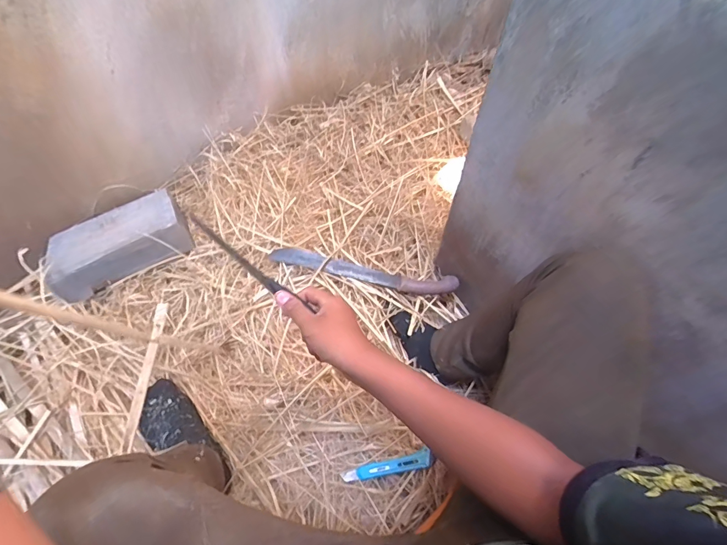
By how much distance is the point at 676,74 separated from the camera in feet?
1.19

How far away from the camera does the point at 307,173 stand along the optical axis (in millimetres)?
982

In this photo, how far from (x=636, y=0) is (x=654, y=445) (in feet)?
2.06

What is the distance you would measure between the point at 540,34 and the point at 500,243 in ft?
1.08

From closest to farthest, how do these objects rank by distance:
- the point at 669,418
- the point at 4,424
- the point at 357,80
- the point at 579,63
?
1. the point at 579,63
2. the point at 669,418
3. the point at 4,424
4. the point at 357,80

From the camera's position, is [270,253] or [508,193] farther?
[270,253]

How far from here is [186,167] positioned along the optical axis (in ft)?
3.19

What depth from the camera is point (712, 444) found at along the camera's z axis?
1.783 feet

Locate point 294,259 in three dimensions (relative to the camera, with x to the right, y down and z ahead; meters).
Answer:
(-0.150, -0.028, 0.857)

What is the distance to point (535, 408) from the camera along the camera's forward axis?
17.31 inches

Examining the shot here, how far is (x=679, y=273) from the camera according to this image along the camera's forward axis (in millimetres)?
454

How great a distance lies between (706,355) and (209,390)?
81.2cm

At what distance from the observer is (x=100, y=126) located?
793 millimetres

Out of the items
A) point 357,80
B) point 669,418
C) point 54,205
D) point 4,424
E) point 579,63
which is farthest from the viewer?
point 357,80

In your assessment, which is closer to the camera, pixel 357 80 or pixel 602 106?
pixel 602 106

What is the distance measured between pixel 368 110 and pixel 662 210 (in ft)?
2.80

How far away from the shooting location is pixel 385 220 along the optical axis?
3.115ft

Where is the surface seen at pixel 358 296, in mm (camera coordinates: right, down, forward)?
(-11, 52, 838)

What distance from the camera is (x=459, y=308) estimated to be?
36.21 inches

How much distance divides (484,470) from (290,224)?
0.67 meters

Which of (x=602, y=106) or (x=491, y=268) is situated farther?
(x=491, y=268)

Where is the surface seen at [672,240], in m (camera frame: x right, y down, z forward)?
(0.351, -0.037, 0.446)

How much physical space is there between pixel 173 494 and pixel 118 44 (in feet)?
2.57
